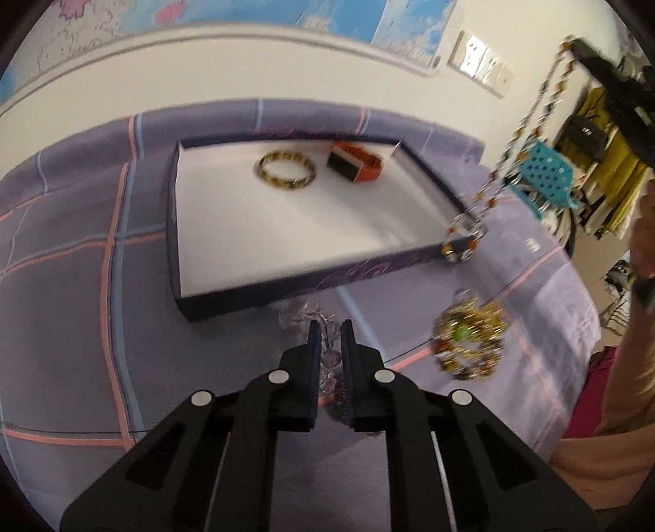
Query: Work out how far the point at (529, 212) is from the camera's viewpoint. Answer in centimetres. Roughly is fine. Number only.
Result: 41
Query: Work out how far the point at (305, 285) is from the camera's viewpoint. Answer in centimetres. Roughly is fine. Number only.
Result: 16
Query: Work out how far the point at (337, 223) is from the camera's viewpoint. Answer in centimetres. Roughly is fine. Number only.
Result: 23
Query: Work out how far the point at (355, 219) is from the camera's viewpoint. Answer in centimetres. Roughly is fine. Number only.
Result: 23
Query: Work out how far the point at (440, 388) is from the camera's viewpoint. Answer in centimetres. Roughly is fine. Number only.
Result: 15
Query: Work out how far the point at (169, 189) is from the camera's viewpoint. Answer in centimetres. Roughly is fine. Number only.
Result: 16
